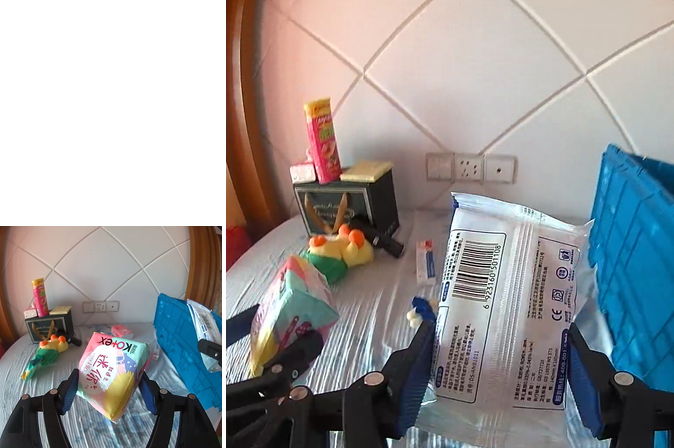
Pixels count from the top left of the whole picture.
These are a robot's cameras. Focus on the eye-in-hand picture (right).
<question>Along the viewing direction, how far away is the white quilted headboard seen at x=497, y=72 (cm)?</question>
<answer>57.9</answer>
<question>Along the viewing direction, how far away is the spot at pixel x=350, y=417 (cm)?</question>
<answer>5.6</answer>
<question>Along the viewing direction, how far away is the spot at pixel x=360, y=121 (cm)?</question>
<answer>70.3</answer>
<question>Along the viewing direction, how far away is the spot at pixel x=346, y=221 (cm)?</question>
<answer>62.8</answer>
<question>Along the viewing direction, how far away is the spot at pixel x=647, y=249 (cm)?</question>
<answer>23.7</answer>
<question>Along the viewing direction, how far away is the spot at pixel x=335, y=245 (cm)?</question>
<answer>54.4</answer>
